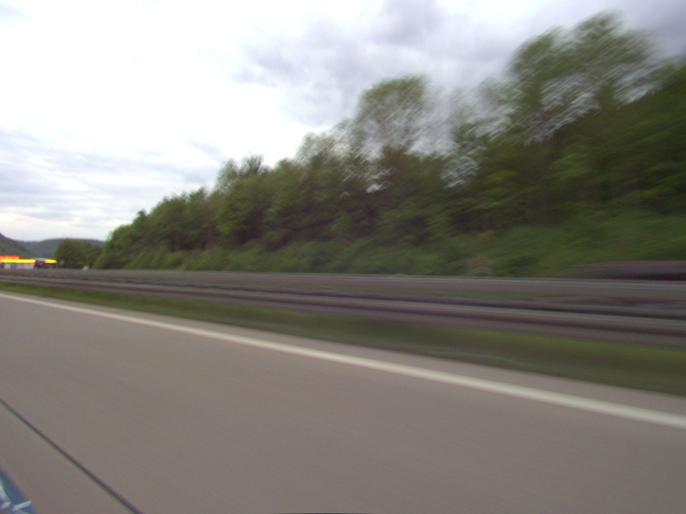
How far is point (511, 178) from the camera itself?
39358 millimetres

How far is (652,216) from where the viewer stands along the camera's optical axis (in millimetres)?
29506

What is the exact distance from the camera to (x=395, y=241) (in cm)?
4438

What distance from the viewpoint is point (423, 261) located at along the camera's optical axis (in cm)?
3621

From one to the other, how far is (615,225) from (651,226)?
397 centimetres

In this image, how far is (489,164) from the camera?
3956 centimetres

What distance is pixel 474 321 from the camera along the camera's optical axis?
6546 mm

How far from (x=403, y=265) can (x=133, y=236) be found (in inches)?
2367

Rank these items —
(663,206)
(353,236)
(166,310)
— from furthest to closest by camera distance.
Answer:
(353,236)
(663,206)
(166,310)

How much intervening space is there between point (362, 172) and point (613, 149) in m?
25.5

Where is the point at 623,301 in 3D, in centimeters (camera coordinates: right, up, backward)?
(504, -78, -790)

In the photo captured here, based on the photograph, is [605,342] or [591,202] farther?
[591,202]

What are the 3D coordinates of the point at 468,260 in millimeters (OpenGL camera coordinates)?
(10517, -268, -36299)

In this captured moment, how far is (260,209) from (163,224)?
2484 centimetres

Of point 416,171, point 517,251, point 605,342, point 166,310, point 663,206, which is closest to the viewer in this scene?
point 605,342

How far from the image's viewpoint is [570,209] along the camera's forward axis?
127 feet

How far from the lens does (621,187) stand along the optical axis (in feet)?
114

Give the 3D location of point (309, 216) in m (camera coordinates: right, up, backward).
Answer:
(-4.02, 4.64, -50.54)

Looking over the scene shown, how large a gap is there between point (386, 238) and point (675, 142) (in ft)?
78.2

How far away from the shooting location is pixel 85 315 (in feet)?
38.6

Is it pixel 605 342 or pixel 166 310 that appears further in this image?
pixel 166 310

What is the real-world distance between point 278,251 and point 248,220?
6457 millimetres

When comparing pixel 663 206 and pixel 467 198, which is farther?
pixel 467 198
